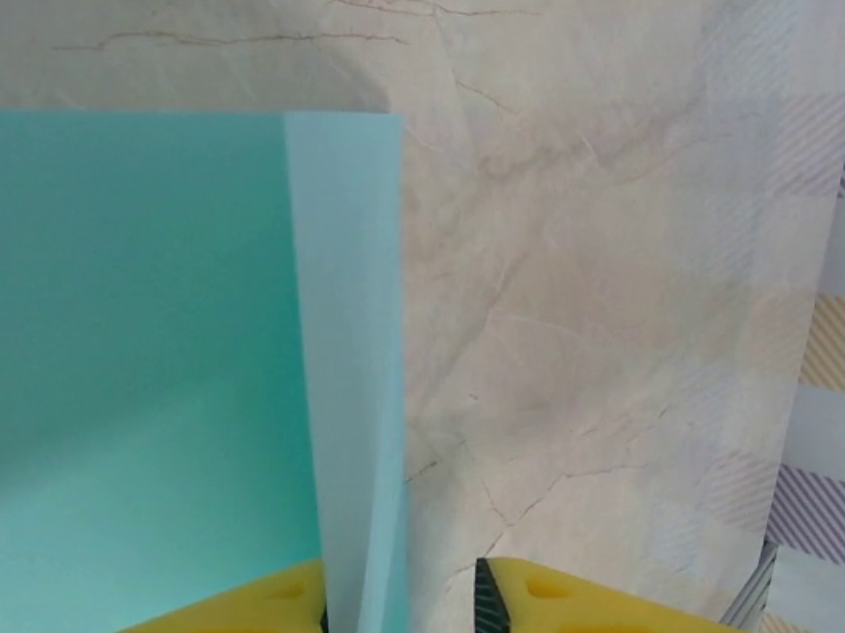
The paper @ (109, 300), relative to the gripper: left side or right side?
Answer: left
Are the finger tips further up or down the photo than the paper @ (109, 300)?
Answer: down
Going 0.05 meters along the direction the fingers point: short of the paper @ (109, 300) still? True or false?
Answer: false
